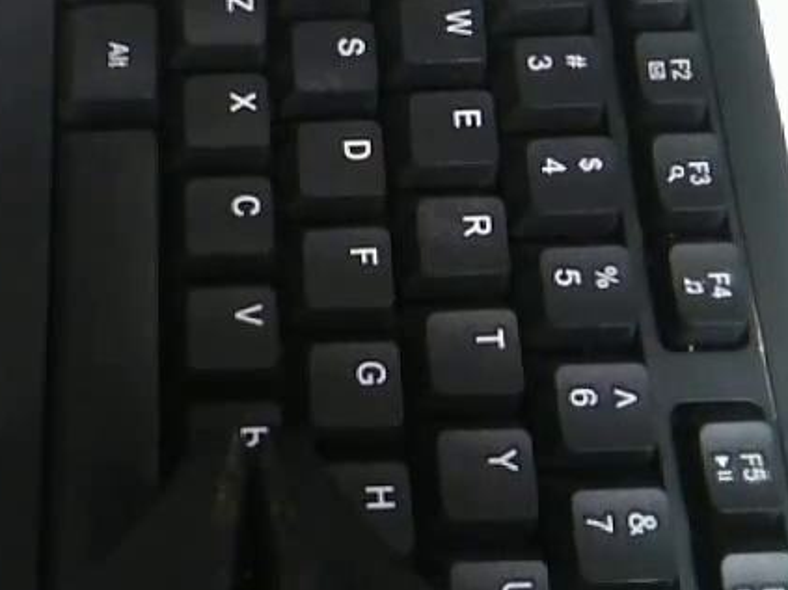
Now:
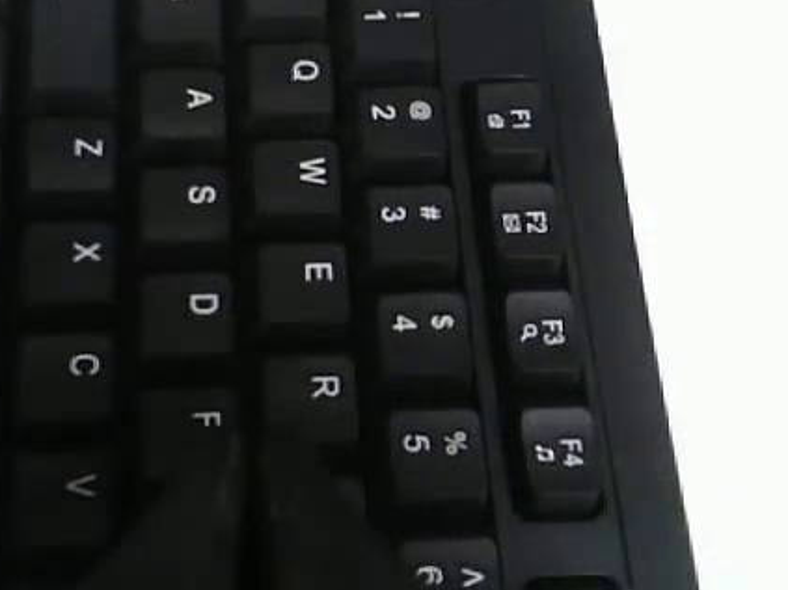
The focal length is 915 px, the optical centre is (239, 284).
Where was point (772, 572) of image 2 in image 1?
out of view
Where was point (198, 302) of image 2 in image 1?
[351, 148]
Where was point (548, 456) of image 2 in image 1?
[697, 289]
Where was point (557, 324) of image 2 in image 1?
[704, 166]
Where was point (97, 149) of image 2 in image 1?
[248, 5]
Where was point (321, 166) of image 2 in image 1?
[467, 18]
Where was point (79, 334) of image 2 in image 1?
[239, 178]
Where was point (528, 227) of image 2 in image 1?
[673, 75]
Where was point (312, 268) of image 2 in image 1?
[461, 115]
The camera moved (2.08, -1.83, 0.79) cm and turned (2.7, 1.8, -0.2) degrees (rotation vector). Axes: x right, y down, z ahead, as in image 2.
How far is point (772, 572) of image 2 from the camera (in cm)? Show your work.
Same point in image 1: out of view, so can't triangulate
Depth ≈ 16.0 cm
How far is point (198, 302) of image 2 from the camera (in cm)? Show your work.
Same point in image 1: (351, 148)
Lens distortion: small
Corrected for the turn = (351, 148) rotated by (-2.7, -1.8, 0.2) degrees = (322, 193)
Parallax in x = 322 − 198 = 124 px
Pixels from centre = 322 − 239 = 83 px
Depth = (focal length × move right − pixels from centre × move ahead) / parallax = (915 × 2.08 − 83 × 0.79) / 124 = (1903.2 − 65.57) / 124 = 1837.63 / 124 = 14.8 cm
